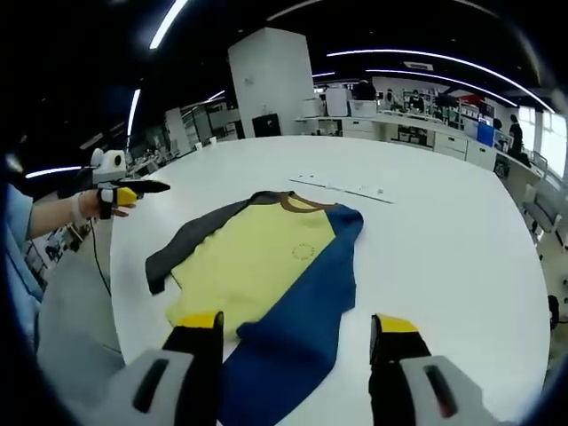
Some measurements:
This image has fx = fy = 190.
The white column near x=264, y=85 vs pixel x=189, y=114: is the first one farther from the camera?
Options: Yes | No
No
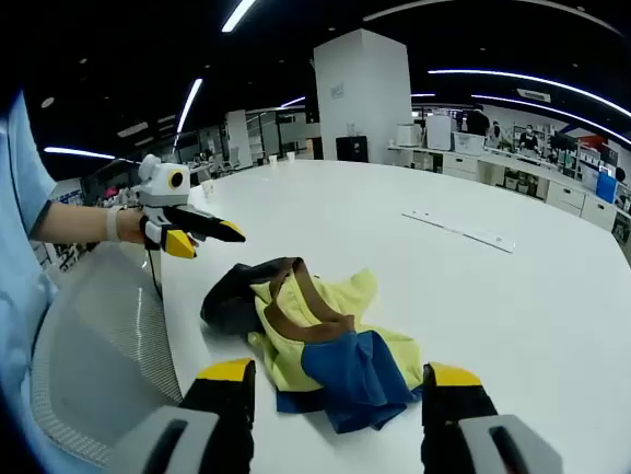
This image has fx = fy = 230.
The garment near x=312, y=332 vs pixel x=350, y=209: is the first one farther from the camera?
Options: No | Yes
No
